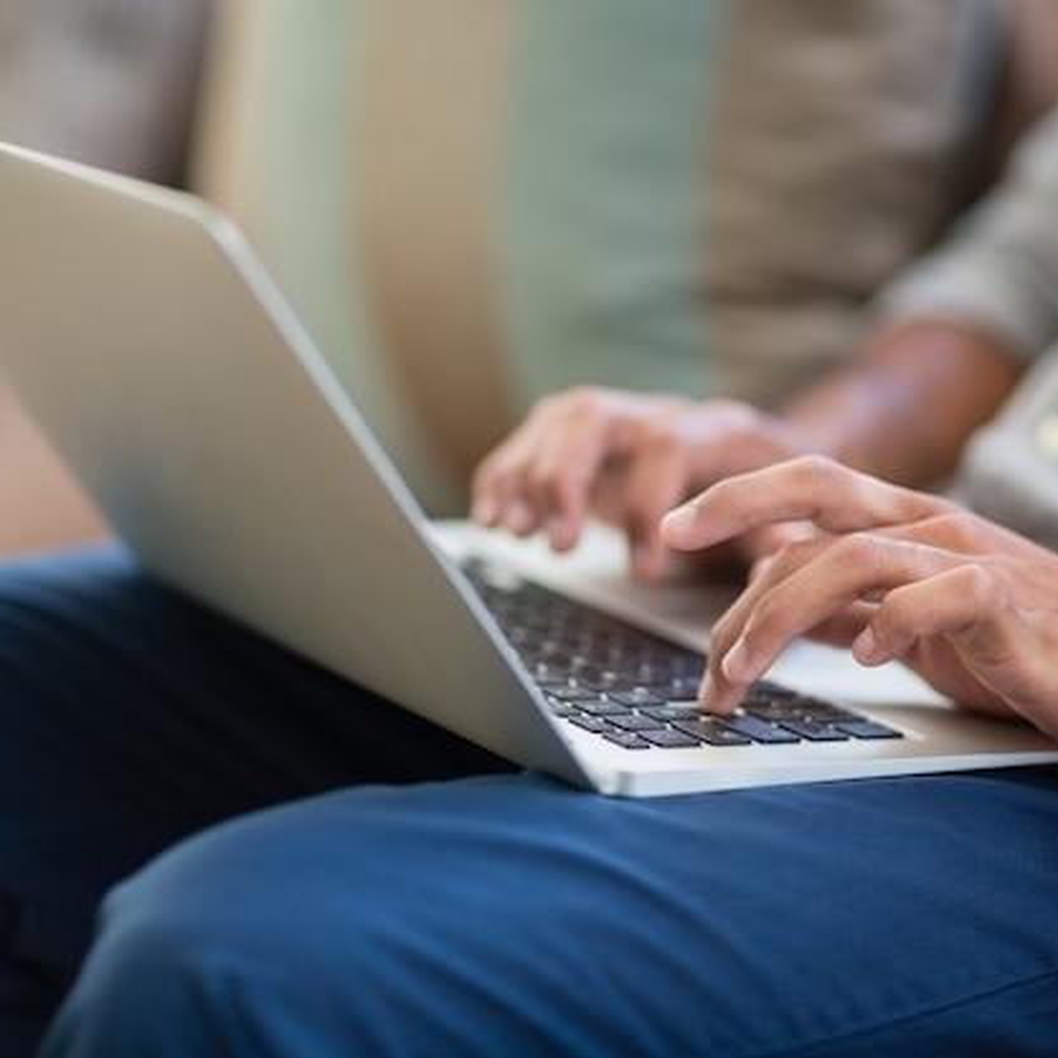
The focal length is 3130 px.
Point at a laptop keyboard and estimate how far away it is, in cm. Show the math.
Pixel: (643, 681)
Edges: (465, 564), (896, 737)
Span in the image = √((896 - 465)² + (737 - 564)²) = 464 px
Real span ≈ 15.5 cm
Distance from the camera = focal length · real span / span in the image = 3130 · 15.5 / 464 = 104.6 cm
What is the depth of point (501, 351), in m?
1.49
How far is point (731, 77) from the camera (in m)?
1.46
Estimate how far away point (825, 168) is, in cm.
145.7
